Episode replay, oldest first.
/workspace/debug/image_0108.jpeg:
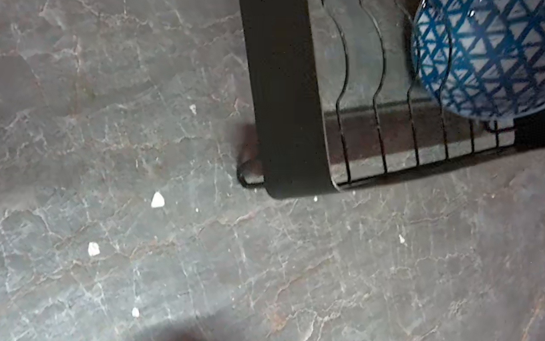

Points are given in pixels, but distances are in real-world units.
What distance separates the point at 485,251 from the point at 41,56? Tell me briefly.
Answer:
Approximately 41.4 cm.
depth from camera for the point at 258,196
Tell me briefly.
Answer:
It's roughly 31.3 cm from the lens.
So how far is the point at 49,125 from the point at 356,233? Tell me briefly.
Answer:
Close to 23.9 cm.
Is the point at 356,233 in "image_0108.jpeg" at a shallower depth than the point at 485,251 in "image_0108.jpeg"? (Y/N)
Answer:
Y
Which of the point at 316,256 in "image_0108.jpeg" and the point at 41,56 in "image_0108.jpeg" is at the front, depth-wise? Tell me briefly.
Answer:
The point at 41,56 in "image_0108.jpeg" is closer.
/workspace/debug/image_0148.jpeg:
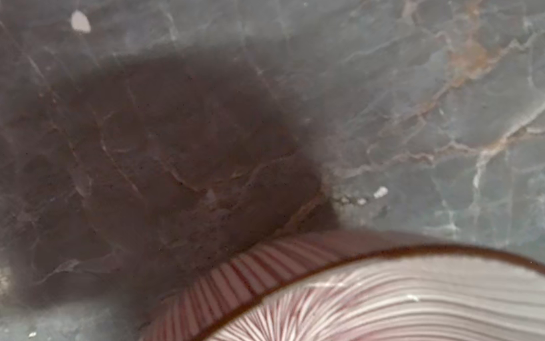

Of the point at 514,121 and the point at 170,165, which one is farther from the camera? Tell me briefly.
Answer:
The point at 514,121.
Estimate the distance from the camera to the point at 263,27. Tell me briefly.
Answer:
12.3 cm, roughly.
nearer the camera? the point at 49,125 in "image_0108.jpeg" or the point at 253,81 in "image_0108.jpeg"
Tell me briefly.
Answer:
That's the point at 49,125 in "image_0108.jpeg".
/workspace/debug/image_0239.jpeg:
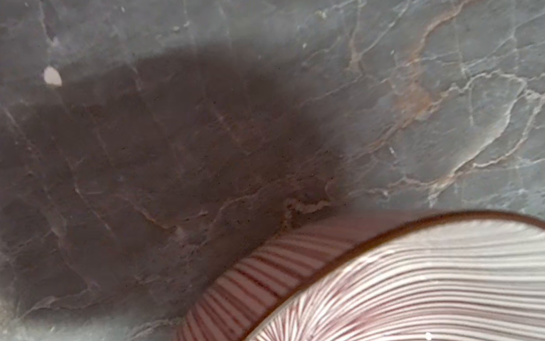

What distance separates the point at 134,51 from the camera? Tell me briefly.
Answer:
Estimated at 11.7 cm.
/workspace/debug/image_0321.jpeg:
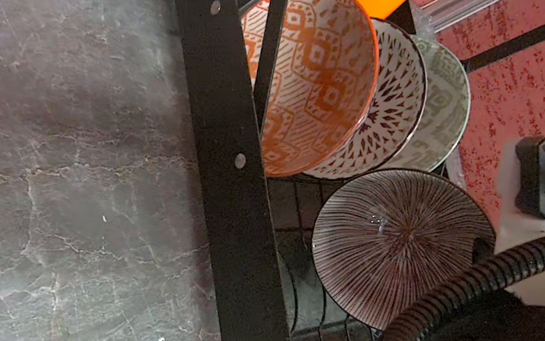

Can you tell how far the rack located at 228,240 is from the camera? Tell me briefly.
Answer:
It's roughly 27.4 cm from the lens.
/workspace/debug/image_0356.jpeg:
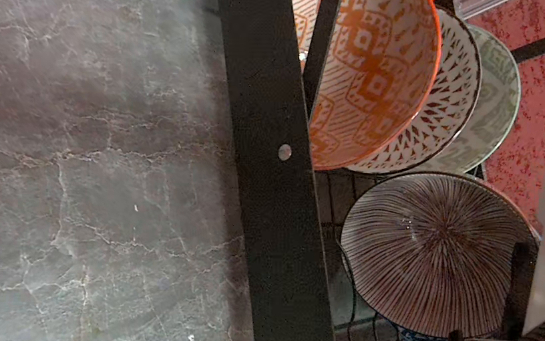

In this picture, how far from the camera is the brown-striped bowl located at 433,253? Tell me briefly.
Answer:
Looks like 37.9 cm.
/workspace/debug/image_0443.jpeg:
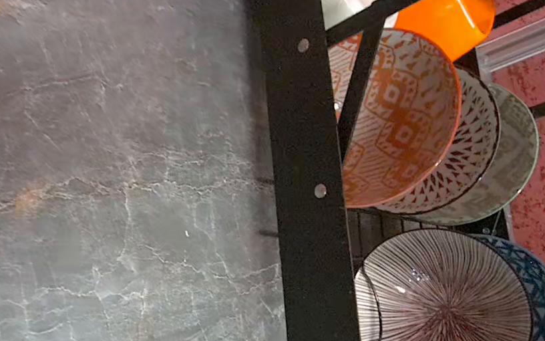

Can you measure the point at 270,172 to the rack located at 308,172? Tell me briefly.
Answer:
Just about 6.3 cm.
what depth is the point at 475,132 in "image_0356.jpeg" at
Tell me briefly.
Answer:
Its depth is about 40.4 cm.
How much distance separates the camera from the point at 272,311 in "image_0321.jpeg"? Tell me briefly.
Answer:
Its depth is about 24.9 cm.
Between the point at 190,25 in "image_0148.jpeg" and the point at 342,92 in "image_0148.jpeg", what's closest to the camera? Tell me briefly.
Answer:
The point at 190,25 in "image_0148.jpeg" sits closer.
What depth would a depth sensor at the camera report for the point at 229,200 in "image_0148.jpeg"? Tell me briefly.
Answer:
The camera is 13.0 cm from the point at 229,200 in "image_0148.jpeg".
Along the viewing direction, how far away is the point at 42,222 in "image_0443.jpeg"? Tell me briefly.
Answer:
21.3 cm.
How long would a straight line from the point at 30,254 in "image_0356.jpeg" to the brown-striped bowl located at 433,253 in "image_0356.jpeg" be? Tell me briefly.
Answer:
My estimate is 29.5 cm.
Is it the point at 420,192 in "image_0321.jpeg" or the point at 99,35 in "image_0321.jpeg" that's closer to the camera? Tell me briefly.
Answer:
That's the point at 99,35 in "image_0321.jpeg".
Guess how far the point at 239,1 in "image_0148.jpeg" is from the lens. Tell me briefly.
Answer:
About 11.9 cm from the camera.
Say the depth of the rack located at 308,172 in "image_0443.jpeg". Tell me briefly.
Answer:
The depth is 31.3 cm.
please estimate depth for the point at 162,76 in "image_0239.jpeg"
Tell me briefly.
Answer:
Maybe 12.1 cm.
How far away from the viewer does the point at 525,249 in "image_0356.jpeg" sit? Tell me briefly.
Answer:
Estimated at 32.1 cm.
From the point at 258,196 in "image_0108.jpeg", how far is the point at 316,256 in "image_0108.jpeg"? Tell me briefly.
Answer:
Roughly 6.4 cm in a straight line.
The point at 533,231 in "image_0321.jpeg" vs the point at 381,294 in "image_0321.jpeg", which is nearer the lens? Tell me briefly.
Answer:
Looks like the point at 533,231 in "image_0321.jpeg".
